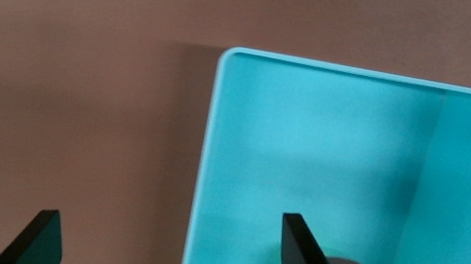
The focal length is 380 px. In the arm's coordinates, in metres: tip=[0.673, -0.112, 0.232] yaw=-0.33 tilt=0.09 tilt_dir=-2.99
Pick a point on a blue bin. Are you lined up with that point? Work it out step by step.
Blue bin: pixel (390, 163)
Spot straight below the gripper: (204, 107)
Error right in the image ≈ 0.191 m
Error up in the image ≈ -0.058 m
Image right, in the arm's axes = (cos(yaw), sin(yaw)) = (cos(-0.33), sin(-0.33)) = (0.946, -0.324)
Image up, in the arm's axes = (-sin(yaw), cos(yaw)) = (0.324, 0.946)
Move = error right × image right + error up × image up = 0.191 × (0.946, -0.324) + (-0.058) × (0.324, 0.946) = (0.162, -0.117) m
Target = tip + move = (0.673, -0.112) + (0.162, -0.117) = (0.835, -0.229) m
Distance to move = √(0.162² + (-0.117)²) = 0.200 m
Lined up (within 0.02 m)? 0.200 ≥ 0.02, so no
